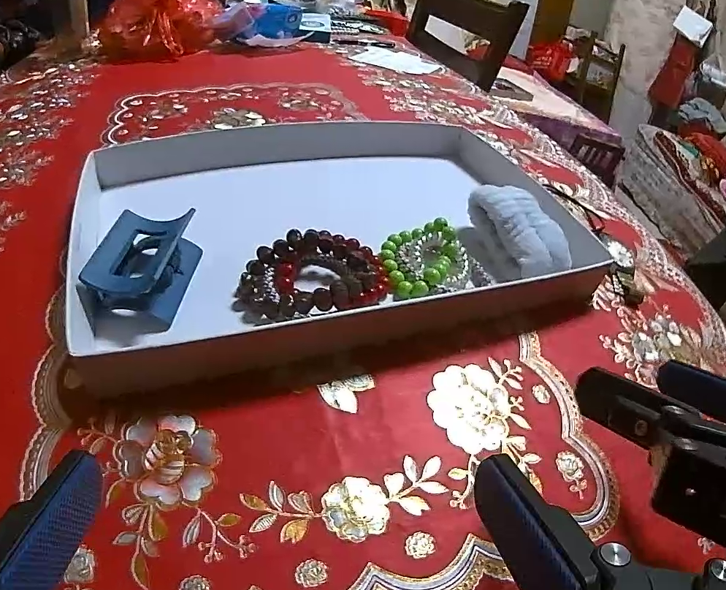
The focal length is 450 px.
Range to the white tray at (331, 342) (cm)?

21.6 cm, roughly.

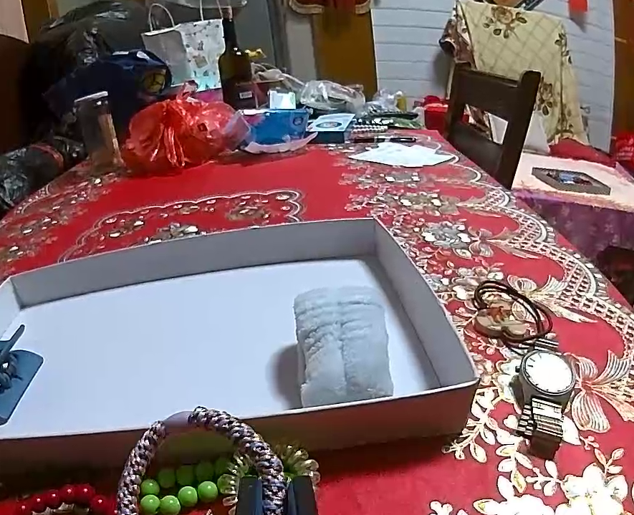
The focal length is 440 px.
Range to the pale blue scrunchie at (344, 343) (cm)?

21.4 cm, roughly.

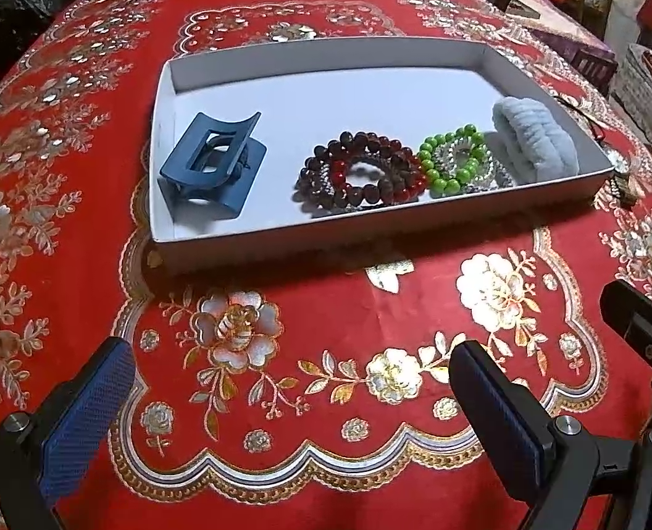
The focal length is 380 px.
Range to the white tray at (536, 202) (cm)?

23.9 cm, roughly.

